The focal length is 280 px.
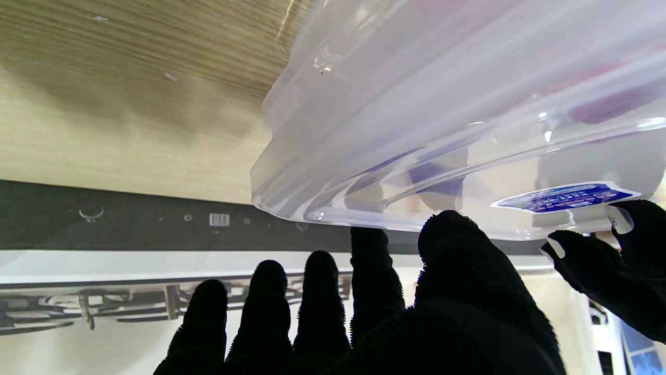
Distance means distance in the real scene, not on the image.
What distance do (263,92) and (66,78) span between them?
0.098 meters

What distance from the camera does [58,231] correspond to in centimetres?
29.2

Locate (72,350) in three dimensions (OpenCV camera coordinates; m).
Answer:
(-0.238, 0.153, 0.265)

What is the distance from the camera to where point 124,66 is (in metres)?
0.135

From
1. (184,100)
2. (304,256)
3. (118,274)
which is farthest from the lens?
(304,256)

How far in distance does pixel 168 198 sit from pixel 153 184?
52 mm

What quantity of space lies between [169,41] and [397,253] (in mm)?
471

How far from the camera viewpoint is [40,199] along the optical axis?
294 millimetres

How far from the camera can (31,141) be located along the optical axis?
20.5cm

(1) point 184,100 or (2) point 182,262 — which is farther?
(2) point 182,262

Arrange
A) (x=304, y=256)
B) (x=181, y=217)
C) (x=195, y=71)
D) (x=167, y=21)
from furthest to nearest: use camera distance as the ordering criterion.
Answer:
(x=304, y=256), (x=181, y=217), (x=195, y=71), (x=167, y=21)

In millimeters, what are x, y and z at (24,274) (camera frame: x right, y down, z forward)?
(-286, 81, 267)

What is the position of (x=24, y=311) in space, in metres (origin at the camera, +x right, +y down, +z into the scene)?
(-0.276, 0.113, 0.258)

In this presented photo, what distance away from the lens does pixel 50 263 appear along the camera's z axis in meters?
0.280

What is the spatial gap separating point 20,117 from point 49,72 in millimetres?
68

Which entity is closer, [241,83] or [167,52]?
[167,52]

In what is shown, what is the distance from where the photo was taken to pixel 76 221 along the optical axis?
0.993 ft

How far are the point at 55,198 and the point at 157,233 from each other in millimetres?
106

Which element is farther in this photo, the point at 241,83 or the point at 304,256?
the point at 304,256

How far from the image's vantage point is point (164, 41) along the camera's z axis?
0.398ft

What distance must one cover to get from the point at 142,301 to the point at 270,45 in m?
0.313

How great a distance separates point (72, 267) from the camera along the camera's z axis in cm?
28.7

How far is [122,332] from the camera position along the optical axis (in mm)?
290
